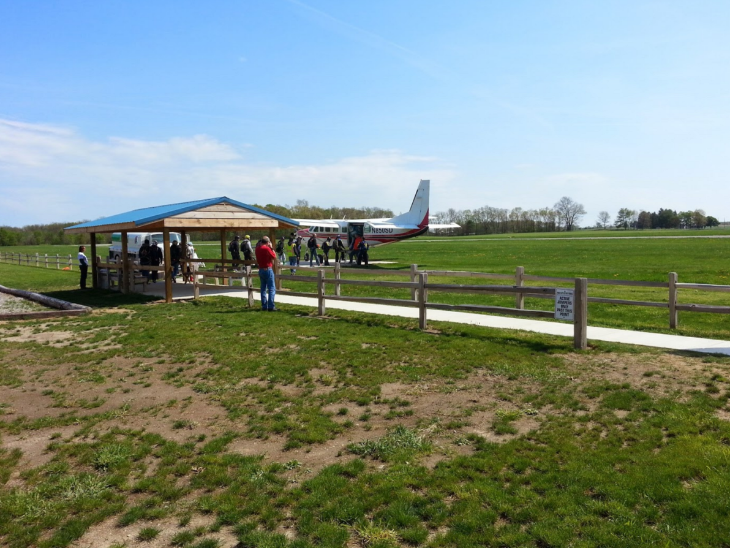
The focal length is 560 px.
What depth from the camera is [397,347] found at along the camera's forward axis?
9.83 meters

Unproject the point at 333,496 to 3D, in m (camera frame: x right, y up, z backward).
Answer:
(-0.26, -1.86, -4.64)

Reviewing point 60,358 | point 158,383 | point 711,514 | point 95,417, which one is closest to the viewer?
point 711,514

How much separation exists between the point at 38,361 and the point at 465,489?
27.3 ft

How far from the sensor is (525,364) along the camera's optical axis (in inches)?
330

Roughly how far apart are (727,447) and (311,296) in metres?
10.1

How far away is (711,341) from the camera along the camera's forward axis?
9.63 meters

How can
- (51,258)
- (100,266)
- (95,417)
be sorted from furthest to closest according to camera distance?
(51,258), (100,266), (95,417)

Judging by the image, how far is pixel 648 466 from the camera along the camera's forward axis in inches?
190

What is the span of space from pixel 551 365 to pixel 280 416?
13.7ft

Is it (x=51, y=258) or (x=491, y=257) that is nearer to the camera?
(x=491, y=257)

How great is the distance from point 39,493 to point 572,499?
4.49 metres

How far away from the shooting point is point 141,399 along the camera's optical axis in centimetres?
752

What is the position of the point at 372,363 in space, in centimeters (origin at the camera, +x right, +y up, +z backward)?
(11, -143, -881)

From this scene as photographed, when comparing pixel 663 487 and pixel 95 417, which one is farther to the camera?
pixel 95 417

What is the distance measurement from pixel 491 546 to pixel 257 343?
7273 millimetres

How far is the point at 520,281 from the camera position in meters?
12.9

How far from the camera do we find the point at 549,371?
794cm

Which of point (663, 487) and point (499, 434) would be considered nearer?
point (663, 487)

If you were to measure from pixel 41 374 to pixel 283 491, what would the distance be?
239 inches

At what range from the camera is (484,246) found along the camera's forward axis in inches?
2306

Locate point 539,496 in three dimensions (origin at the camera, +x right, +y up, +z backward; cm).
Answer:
(140, -178, -444)

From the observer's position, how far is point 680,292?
17057mm
